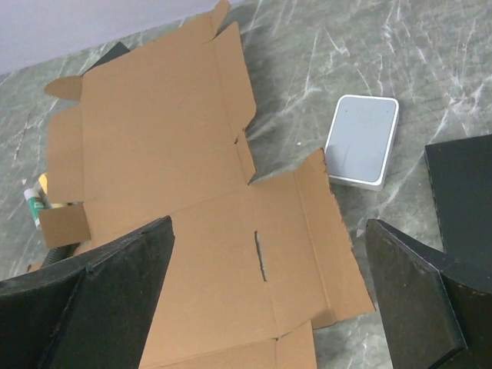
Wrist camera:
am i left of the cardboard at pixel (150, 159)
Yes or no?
No.

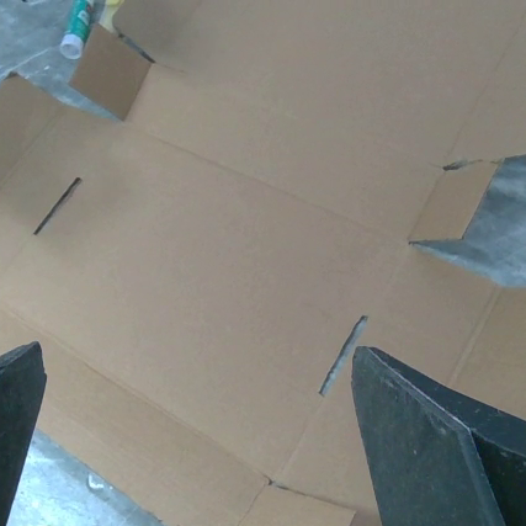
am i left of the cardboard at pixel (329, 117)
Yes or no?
Yes.

